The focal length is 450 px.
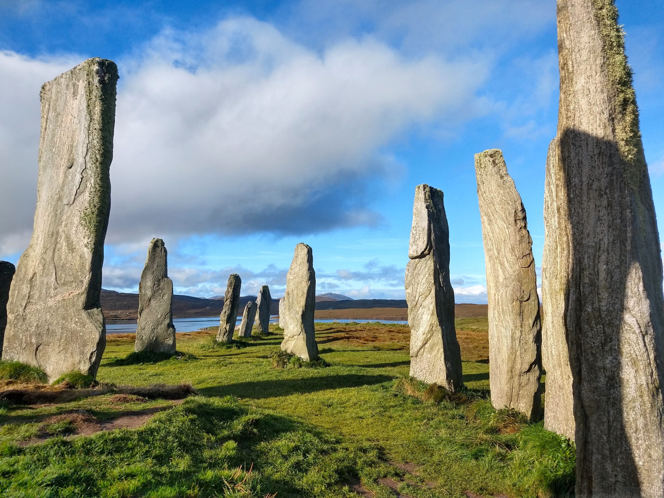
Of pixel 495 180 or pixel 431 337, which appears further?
pixel 431 337

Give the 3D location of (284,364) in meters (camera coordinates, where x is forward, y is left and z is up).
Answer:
(13.68, 1.47, -3.56)

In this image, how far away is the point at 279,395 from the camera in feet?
32.4

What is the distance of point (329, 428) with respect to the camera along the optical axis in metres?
7.32

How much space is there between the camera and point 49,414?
579 cm

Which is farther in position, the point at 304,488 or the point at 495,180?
the point at 495,180

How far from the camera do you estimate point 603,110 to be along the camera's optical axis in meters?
3.66

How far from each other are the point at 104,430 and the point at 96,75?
286 inches

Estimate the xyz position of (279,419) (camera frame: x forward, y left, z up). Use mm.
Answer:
(7035, 822, -2687)

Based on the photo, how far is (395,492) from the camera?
511cm

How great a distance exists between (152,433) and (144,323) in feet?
39.5

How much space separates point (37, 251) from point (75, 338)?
6.92ft

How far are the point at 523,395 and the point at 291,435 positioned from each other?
3894mm

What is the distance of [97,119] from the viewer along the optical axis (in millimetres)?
9047

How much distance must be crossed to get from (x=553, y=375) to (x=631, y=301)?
288 cm

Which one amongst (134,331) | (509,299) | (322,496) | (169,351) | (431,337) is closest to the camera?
(322,496)

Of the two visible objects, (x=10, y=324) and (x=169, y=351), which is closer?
(x=10, y=324)

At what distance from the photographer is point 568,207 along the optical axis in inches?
148

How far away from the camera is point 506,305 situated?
762 cm

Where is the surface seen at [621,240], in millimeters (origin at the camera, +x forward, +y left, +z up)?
(3447, -2240, 65)

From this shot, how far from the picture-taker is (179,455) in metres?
4.89

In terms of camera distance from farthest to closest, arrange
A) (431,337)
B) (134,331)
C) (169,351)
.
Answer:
(134,331), (169,351), (431,337)

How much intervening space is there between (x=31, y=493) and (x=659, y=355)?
4.91 meters
